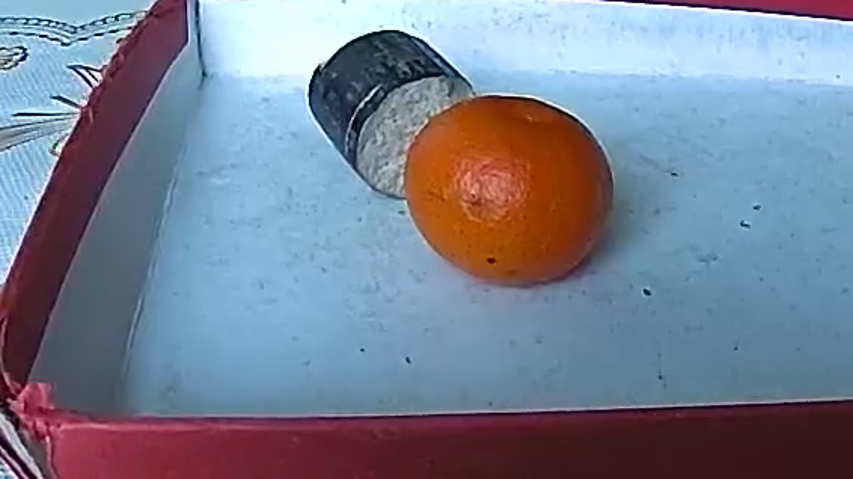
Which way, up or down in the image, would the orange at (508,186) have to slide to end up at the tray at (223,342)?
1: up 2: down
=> 2
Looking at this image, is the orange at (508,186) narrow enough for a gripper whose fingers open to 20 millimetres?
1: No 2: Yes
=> 1
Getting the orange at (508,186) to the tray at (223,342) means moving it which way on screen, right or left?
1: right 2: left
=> 2
